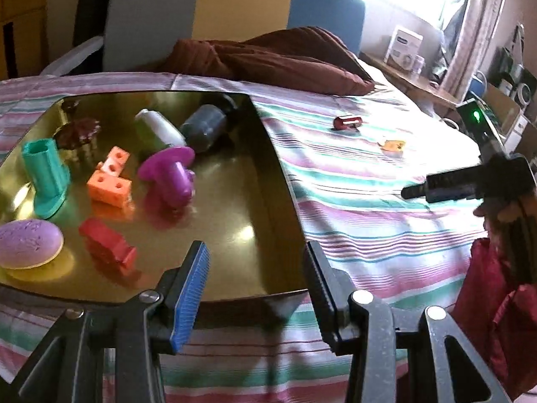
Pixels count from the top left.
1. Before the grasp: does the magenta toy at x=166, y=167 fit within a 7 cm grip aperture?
yes
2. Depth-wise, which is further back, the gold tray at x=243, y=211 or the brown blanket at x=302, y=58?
the brown blanket
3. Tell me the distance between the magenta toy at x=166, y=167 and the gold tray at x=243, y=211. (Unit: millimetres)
approx. 85 mm
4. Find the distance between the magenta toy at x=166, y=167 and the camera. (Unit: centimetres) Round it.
approx. 23 cm
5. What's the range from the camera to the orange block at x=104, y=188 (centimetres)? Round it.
approx. 21 cm
